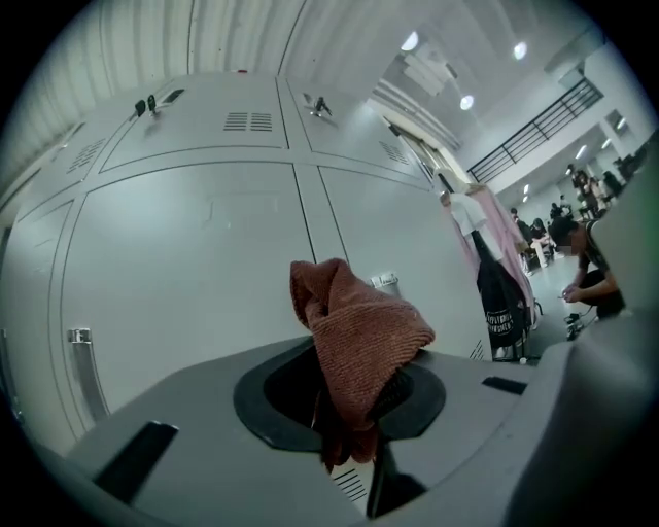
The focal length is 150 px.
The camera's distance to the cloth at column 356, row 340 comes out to 6.9 cm.
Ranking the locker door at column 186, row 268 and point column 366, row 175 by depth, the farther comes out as point column 366, row 175.
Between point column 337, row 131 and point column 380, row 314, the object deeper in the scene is point column 337, row 131.
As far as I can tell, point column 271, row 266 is 11.4 cm from the camera.
